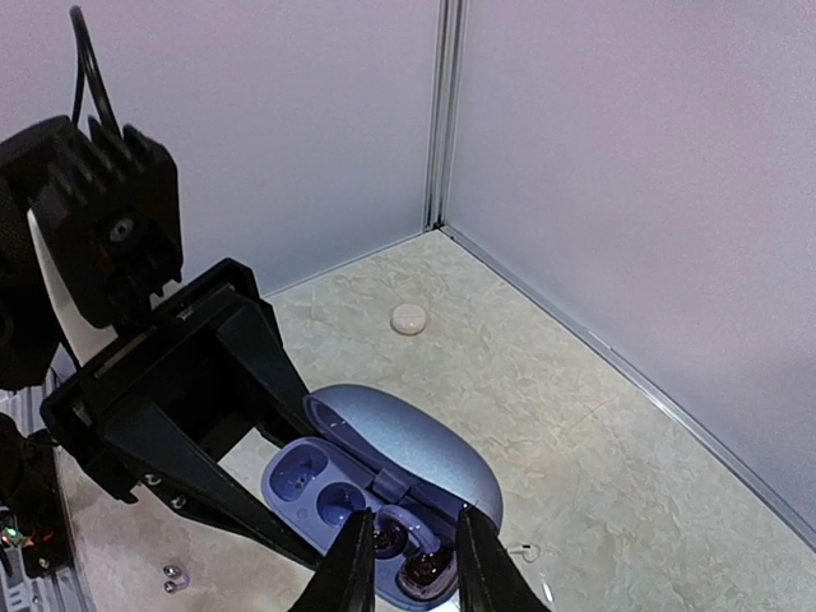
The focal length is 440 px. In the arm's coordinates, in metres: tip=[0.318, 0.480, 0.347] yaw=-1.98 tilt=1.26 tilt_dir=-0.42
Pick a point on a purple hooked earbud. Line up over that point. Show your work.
Purple hooked earbud: pixel (409, 523)
Where the gripper would land: (412, 542)
Offset right in the image ≈ -0.001 m
Offset up in the image ≈ 0.005 m
Image right, in the arm's axes = (cos(yaw), sin(yaw)) = (cos(-1.98), sin(-1.98)) = (-0.398, -0.917)
Image up, in the arm's axes = (-sin(yaw), cos(yaw)) = (0.917, -0.398)
Move = offset right * image right + offset up * image up = -0.001 * (-0.398, -0.917) + 0.005 * (0.917, -0.398) = (0.005, -0.001) m
Target = tip + move = (0.318, 0.480) + (0.005, -0.001) = (0.323, 0.479) m
Length of the move = sqrt(0.005^2 + (-0.001)^2) = 0.005 m
Lined up already (within 0.02 m)? 0.005 < 0.02, so yes
